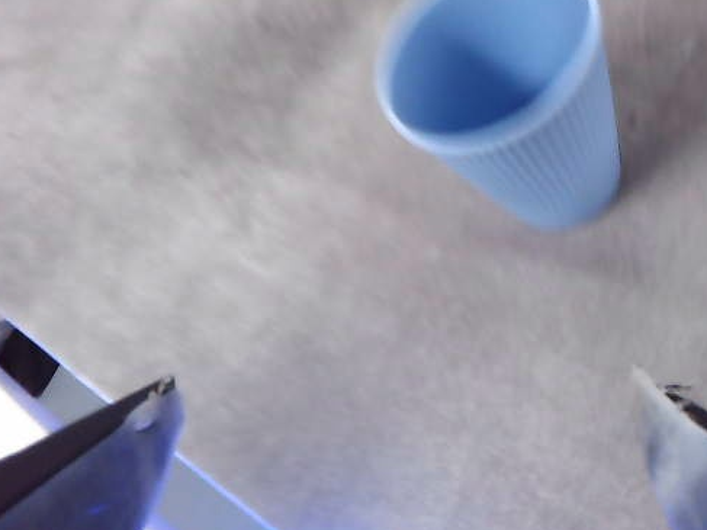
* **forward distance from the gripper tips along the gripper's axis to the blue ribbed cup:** 7 inches
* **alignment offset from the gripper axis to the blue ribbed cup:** 1 inch right, then 2 inches up
